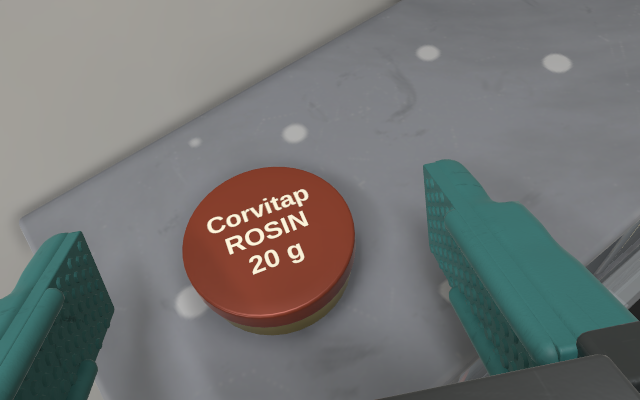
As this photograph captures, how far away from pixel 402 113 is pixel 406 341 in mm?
104

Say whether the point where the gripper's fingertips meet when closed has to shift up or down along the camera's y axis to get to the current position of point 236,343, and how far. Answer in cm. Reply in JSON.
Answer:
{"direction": "down", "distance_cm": 3.9}

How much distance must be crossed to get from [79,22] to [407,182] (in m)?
0.135

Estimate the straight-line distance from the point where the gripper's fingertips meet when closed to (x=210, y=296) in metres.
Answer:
0.034

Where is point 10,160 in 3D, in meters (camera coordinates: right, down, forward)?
(-0.120, -0.015, 0.205)

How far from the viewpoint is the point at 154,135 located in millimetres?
241

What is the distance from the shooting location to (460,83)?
0.244 meters

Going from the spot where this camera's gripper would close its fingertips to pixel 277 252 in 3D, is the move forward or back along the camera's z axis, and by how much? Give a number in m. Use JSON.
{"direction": "forward", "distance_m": 0.026}

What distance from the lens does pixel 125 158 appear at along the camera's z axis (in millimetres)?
237

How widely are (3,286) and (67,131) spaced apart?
8.7 centimetres

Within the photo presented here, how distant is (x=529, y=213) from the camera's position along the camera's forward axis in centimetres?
11.5

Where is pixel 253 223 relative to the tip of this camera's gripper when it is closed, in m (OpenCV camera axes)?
(-0.007, -0.003, 0.033)

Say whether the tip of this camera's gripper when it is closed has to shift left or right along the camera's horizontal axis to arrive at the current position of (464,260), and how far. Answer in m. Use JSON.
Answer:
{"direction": "right", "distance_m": 0.049}

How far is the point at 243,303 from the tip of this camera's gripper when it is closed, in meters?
0.029

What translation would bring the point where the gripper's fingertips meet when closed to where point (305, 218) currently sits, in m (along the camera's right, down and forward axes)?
(0.011, -0.005, 0.033)

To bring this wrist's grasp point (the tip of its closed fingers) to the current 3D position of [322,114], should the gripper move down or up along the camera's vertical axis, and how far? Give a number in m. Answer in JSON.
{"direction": "up", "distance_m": 0.050}

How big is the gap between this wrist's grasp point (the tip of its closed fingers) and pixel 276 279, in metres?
0.025

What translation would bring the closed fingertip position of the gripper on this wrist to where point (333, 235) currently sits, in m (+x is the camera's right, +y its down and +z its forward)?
(0.021, 0.001, 0.028)

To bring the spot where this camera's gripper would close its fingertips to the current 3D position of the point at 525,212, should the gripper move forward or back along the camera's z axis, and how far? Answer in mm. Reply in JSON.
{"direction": "back", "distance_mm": 37}

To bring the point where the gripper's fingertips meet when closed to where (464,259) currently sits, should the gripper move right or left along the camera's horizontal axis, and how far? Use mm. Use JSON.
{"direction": "right", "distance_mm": 49}
